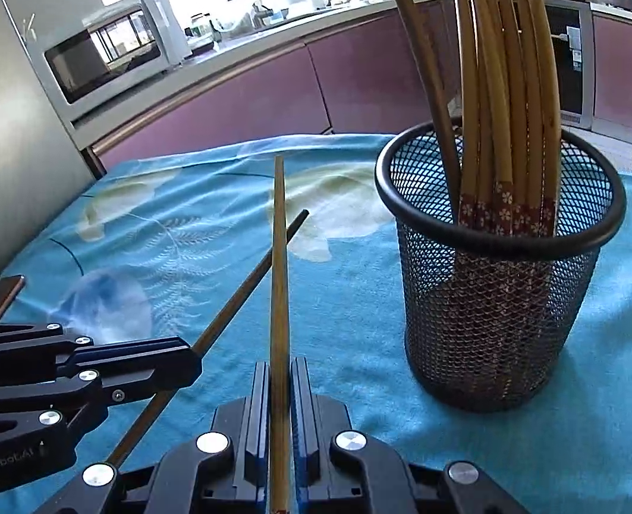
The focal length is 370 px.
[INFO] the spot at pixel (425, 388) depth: 15.8 cm
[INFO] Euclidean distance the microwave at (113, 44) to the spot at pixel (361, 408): 98.2 cm
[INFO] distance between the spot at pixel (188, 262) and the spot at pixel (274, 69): 84.9 cm
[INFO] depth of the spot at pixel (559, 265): 8.7 cm
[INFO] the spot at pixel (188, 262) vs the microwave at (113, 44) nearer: the spot at pixel (188, 262)
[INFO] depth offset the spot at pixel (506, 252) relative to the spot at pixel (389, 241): -15.9 cm
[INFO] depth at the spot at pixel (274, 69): 93.8 cm
